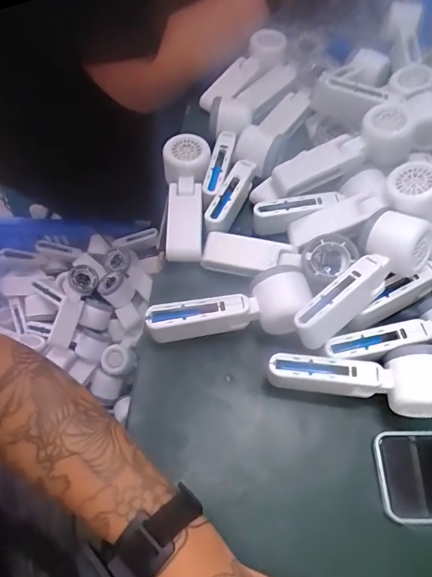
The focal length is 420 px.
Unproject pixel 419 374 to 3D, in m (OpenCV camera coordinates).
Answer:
(0.180, 0.076, 0.373)

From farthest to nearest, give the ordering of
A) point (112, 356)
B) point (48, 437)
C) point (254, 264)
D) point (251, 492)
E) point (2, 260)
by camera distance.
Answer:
point (2, 260) > point (112, 356) > point (254, 264) > point (251, 492) > point (48, 437)

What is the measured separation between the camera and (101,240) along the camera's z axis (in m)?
0.842

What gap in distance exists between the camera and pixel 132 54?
1.512ft

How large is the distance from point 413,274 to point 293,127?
0.860 ft

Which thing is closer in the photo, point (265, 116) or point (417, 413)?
point (417, 413)

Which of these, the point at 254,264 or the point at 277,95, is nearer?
the point at 254,264

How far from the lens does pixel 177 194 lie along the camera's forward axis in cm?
47.7

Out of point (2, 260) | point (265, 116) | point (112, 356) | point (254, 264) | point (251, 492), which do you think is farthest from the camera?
point (2, 260)

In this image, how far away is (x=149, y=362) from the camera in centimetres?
42.4

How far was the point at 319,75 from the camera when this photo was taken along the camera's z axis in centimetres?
53.6

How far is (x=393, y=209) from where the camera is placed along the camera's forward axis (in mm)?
422

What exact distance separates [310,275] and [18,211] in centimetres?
76.6

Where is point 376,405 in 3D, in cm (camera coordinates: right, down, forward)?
(15.3, 11.1, 40.0)

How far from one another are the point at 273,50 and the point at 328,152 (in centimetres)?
19.8

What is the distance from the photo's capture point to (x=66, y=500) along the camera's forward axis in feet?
1.032

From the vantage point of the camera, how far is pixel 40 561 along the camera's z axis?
1.540 ft

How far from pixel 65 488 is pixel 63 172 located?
2.330ft

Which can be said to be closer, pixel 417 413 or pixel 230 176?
pixel 417 413

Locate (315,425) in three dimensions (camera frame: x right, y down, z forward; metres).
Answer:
(0.093, 0.128, 0.395)

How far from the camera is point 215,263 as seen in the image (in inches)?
18.01

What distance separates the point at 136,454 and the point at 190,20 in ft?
1.394

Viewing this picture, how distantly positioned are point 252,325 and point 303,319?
66mm
